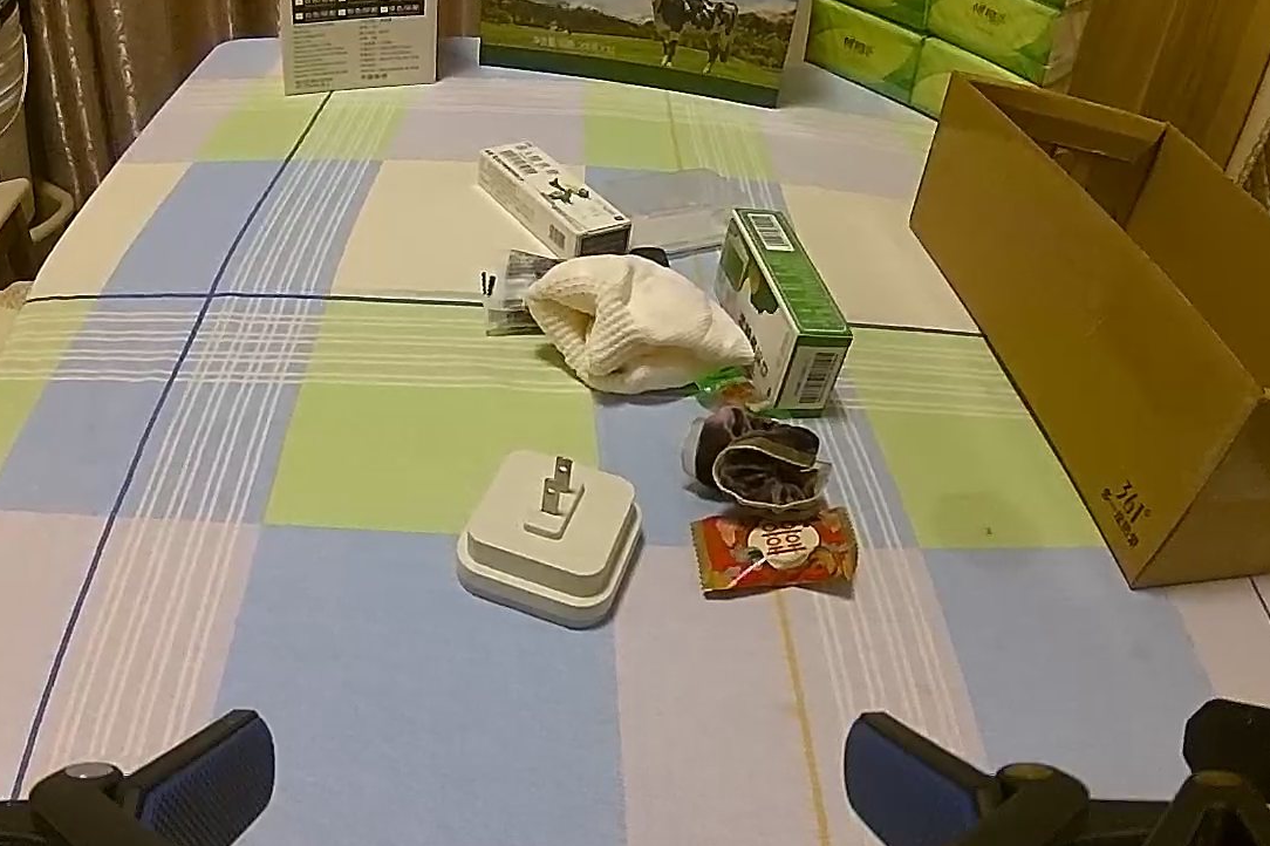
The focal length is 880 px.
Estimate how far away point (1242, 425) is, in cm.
28.8
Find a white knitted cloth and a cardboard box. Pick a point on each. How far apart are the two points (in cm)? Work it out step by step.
White knitted cloth: at (627, 320), depth: about 40.6 cm
Cardboard box: at (1226, 409), depth: about 29.6 cm
Gap across the image: about 25.9 cm
Depth gap = 40.6 - 29.6 = 11.0 cm
Straight-line distance = sqrt(gap across the image^2 + depth gap^2) = sqrt(25.9^2 + 11.0^2) = 28.1 cm
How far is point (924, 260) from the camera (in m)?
0.559
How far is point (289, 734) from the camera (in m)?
0.297
